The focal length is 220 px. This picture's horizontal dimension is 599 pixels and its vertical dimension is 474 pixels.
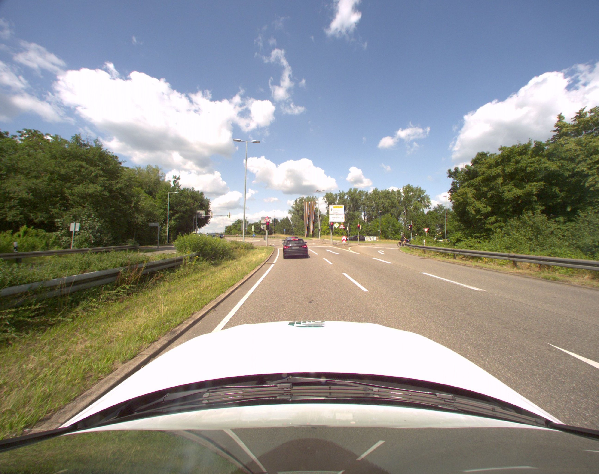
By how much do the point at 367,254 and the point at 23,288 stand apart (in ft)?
55.3

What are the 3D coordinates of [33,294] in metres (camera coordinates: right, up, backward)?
(-4.05, -0.86, -3.36)

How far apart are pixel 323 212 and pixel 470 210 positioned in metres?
17.7

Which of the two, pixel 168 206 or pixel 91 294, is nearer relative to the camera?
pixel 91 294

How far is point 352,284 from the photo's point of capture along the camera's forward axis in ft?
22.8

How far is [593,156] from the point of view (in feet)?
56.0

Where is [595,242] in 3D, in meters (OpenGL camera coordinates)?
(12.67, -0.30, -9.73)

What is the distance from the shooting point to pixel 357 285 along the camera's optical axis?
6878 mm

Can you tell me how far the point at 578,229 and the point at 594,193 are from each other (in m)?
5.97

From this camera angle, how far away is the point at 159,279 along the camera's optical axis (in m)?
6.30

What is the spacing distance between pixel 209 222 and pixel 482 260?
54.5 metres

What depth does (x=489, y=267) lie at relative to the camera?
34.5ft

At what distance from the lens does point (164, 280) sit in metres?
6.39

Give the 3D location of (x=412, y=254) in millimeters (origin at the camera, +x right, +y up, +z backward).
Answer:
(8933, -1539, -18345)

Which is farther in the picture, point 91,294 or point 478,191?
point 478,191

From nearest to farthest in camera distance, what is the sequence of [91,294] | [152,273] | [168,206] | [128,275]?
[91,294], [128,275], [152,273], [168,206]

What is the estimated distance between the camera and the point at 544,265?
925 cm

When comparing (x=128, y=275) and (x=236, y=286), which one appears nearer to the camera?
(x=128, y=275)

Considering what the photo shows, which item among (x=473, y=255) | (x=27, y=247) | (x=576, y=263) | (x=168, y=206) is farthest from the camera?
(x=168, y=206)

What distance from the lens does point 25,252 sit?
566 inches

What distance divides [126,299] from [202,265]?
3739 mm

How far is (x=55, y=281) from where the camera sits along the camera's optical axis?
3.68 metres

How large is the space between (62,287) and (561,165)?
30513 millimetres
